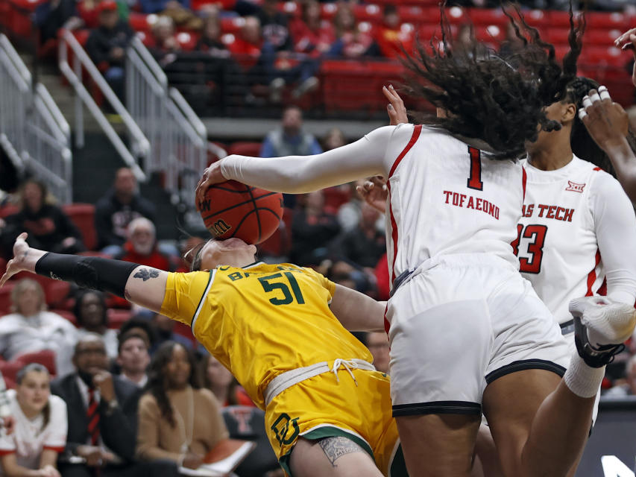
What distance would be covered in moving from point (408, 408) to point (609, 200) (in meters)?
2.31

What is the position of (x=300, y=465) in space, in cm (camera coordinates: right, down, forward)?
(-6, 76, 646)

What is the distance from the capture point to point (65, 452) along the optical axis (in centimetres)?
1330

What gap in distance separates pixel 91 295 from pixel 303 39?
12365mm

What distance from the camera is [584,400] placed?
211 inches

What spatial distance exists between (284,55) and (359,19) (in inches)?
165

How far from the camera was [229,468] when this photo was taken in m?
13.4

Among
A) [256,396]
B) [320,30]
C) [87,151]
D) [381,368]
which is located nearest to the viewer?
[256,396]

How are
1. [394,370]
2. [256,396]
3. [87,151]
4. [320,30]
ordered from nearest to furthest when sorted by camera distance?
[394,370], [256,396], [87,151], [320,30]

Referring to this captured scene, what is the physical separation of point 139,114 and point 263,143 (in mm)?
1523

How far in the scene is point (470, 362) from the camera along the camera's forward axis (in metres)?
5.66

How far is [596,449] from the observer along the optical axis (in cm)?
1003

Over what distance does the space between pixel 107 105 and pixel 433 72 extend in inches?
716

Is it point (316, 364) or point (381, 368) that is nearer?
point (316, 364)

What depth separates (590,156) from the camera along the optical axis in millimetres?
8884

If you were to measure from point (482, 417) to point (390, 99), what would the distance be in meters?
1.30

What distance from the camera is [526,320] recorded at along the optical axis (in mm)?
5825

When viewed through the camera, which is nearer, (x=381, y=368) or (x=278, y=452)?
(x=278, y=452)

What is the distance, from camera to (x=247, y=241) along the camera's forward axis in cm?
782

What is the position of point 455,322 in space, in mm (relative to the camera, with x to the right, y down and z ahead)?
(405, 248, 5662)

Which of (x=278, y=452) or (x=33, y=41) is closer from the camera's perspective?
(x=278, y=452)

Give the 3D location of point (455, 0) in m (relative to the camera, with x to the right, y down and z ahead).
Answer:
(0.52, -0.89, 7.17)

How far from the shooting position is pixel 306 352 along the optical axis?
6.79 meters
